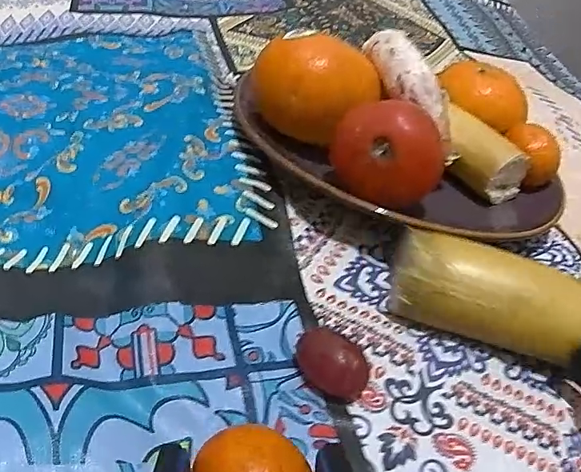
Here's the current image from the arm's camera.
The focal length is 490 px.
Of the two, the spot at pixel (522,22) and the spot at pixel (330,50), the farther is the spot at pixel (522,22).
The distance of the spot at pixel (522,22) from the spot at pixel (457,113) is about 428 mm.
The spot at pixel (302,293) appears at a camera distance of 195 mm.
